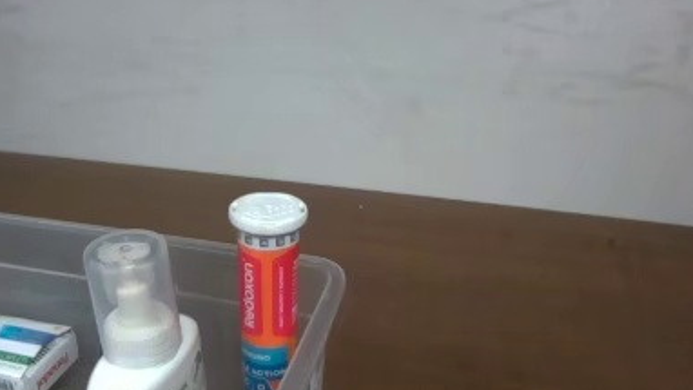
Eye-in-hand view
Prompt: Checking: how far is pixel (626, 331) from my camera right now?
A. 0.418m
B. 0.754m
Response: A

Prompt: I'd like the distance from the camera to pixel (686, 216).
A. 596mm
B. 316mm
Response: A

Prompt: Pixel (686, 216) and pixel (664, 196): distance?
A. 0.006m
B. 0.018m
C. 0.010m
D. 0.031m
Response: D

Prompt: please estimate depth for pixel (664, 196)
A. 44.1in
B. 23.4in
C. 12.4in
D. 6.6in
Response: B

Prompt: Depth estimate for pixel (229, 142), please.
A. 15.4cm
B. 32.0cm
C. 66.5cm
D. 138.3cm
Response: C

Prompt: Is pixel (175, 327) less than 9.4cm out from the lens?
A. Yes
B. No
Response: B

